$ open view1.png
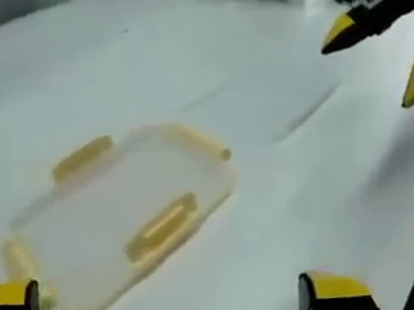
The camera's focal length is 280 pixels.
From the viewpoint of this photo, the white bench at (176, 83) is 0.36 m away.
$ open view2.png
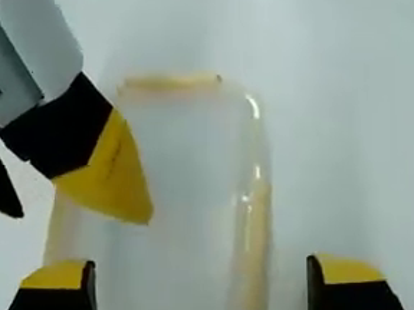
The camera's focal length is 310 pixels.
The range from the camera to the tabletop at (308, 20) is 0.25 m.
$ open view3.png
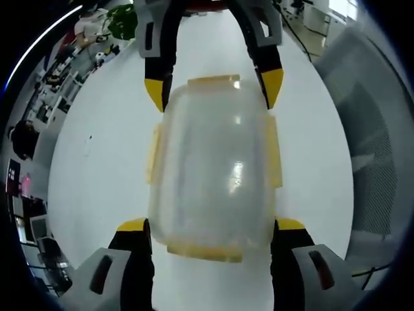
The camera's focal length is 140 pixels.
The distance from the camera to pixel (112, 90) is 0.32 m.
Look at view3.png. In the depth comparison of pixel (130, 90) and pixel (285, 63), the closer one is pixel (285, 63).
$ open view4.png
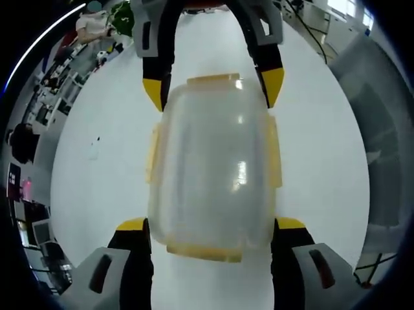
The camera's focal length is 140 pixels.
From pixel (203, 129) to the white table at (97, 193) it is 0.27 m.
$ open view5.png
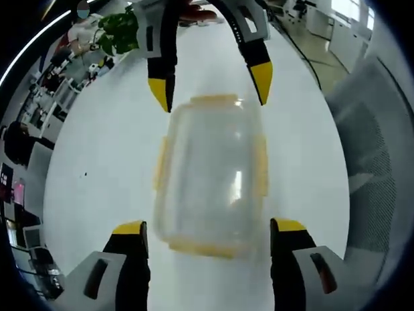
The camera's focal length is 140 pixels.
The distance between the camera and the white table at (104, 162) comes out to 0.28 m.
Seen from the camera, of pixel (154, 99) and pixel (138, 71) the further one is pixel (138, 71).
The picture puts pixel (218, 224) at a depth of 0.18 m.
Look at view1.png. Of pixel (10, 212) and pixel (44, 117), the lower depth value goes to pixel (10, 212).
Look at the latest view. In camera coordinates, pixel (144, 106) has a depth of 0.31 m.
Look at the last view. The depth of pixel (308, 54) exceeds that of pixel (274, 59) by 0.95 m.
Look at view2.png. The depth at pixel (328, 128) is 0.22 m.
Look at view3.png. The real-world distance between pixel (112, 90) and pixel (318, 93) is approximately 0.55 m.
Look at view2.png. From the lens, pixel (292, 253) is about 0.19 m away.
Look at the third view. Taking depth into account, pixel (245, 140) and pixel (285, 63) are 0.23 m apart.
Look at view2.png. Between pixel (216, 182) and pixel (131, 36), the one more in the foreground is pixel (216, 182).
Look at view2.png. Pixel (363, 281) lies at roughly 0.08 m from the camera.
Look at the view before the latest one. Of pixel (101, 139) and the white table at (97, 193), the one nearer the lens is the white table at (97, 193).
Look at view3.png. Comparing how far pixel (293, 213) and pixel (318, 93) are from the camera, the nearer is pixel (293, 213).
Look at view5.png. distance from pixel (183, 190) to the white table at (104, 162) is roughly 0.22 m
